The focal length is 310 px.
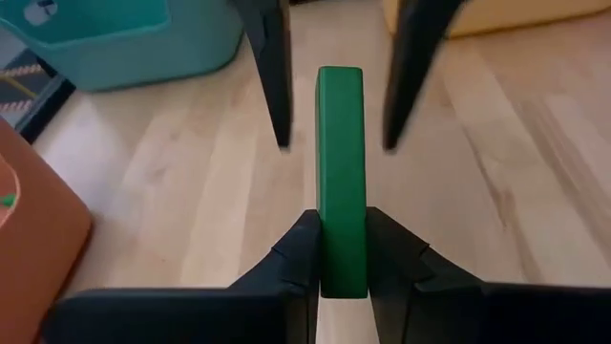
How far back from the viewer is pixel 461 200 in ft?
0.736

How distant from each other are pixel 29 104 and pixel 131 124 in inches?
7.46

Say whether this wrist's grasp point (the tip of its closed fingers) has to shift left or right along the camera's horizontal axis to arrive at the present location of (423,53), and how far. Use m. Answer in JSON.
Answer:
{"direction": "right", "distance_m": 0.031}

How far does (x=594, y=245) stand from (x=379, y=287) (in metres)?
0.193

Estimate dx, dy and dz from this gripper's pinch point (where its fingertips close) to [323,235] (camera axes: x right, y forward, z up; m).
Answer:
(-0.006, -0.017, 0.001)

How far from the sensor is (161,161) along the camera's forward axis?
318 millimetres

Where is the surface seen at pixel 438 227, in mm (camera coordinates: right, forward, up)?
(91, 215, -36)

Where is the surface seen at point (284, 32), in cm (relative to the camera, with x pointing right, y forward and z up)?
(-0.8, 11.0, 5.1)

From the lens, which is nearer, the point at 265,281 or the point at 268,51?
the point at 265,281

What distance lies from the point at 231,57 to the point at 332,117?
1.164 feet

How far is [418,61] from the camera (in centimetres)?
11.0

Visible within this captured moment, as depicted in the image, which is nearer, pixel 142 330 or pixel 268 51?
pixel 142 330

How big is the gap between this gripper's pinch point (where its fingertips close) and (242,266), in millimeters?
140

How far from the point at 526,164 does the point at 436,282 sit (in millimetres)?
224

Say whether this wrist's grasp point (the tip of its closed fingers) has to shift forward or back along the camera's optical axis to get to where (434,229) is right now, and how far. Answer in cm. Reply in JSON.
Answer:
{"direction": "forward", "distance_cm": 10.5}

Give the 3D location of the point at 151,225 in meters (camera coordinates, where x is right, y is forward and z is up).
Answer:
(-0.136, 0.268, -0.044)

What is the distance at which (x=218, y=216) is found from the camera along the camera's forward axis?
260 mm

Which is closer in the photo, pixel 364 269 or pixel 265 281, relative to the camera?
pixel 265 281

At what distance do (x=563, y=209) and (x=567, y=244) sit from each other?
0.026 meters

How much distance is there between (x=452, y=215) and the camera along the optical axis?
21.8 cm

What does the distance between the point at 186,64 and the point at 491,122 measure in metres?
0.342

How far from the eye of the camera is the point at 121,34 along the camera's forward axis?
1.132 feet

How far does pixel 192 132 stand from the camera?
1.102 ft

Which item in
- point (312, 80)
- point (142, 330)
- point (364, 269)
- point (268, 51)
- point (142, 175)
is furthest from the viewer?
point (312, 80)

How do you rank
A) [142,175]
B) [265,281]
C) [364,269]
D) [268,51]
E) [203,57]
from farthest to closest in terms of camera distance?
1. [203,57]
2. [142,175]
3. [268,51]
4. [364,269]
5. [265,281]

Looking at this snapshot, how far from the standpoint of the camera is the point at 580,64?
0.282 m

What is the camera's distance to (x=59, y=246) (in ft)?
0.793
